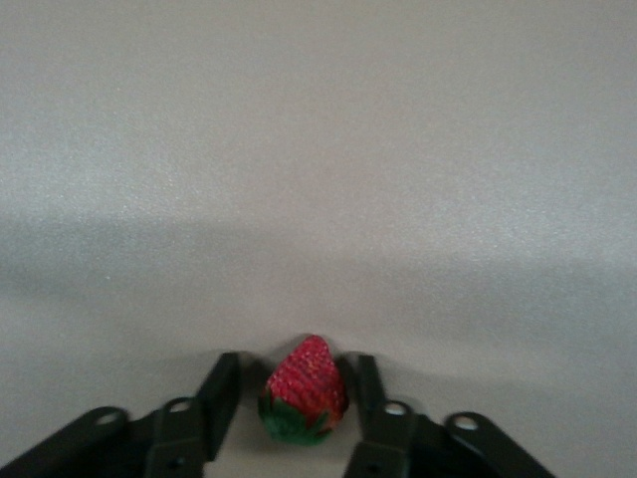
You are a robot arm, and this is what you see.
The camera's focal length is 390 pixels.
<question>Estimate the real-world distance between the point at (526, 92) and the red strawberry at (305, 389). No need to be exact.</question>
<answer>142 millimetres</answer>
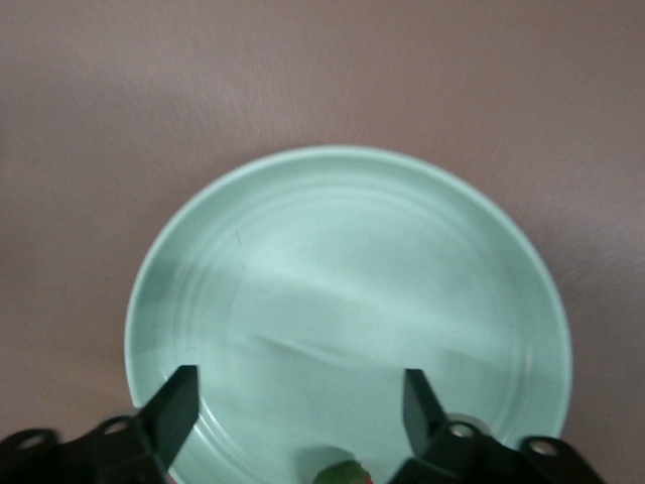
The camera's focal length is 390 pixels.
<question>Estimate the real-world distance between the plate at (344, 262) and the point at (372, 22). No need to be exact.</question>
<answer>110 millimetres</answer>
